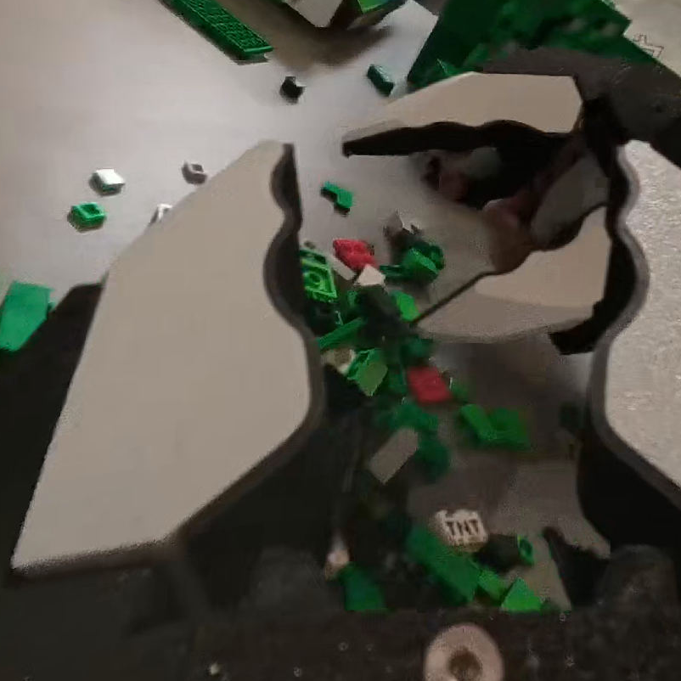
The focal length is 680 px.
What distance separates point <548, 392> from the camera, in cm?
Roughly 31.4cm.

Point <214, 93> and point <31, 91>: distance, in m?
~0.096m

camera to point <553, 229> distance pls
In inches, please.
10.2in, roughly.

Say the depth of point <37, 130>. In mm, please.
Approximately 263mm.

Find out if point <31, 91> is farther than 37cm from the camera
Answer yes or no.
no

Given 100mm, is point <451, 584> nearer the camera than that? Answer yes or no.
no

